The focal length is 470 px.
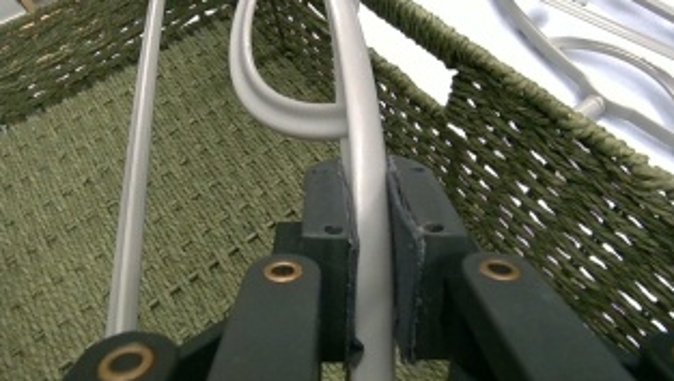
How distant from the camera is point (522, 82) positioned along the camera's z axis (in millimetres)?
176

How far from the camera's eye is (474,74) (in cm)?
19.0

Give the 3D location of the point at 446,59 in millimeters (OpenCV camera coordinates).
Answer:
(46, -56, 197)

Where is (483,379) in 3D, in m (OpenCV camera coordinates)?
(0.020, 0.026, 0.066)

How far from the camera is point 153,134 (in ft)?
1.00

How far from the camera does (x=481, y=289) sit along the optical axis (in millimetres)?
65

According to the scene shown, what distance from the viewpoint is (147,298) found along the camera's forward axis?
249mm

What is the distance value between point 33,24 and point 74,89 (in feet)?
0.17

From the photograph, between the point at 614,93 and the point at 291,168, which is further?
the point at 614,93

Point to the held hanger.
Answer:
[349, 95]

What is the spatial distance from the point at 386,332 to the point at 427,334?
0.01m

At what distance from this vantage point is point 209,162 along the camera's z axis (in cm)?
29.2

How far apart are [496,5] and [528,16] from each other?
0.03 meters

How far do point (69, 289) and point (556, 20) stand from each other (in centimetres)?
38.6

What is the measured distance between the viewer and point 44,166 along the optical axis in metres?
0.29

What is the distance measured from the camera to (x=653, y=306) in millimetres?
180

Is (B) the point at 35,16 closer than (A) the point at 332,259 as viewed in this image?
No

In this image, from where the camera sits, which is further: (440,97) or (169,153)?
(440,97)
